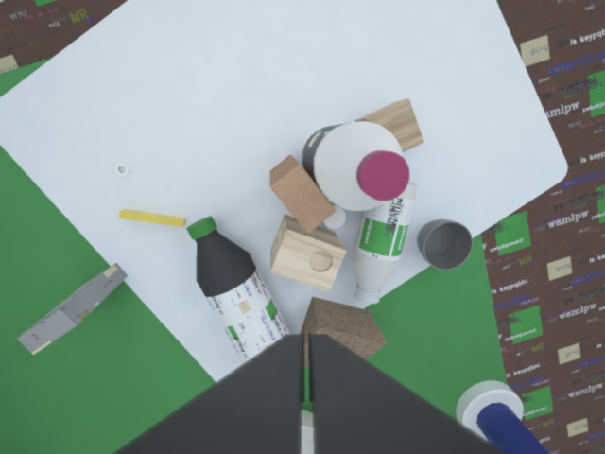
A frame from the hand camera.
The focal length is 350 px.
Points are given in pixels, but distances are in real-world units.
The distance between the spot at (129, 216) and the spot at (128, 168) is 5.2 cm.
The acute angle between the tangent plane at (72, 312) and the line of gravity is 0°.
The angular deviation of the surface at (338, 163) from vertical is 27°.
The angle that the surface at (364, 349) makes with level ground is 37°.
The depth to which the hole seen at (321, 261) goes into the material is 0.7 cm.
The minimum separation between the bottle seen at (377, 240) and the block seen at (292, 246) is 2.3 cm.
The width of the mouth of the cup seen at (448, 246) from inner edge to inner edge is 5.5 cm.
